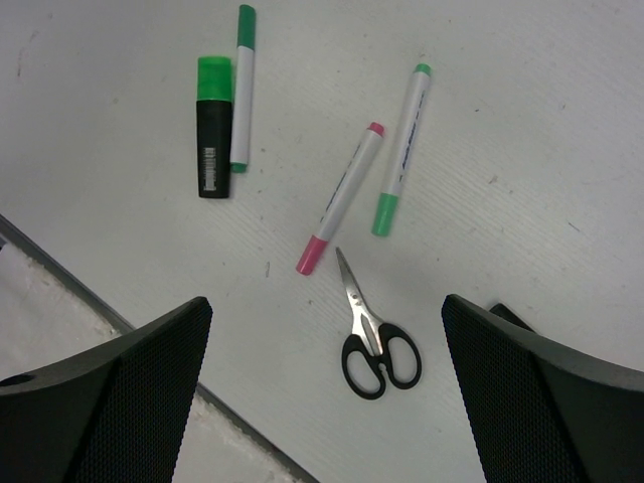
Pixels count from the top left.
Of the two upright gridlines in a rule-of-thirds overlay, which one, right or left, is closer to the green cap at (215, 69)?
Left.
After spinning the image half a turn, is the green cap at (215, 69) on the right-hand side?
Yes.
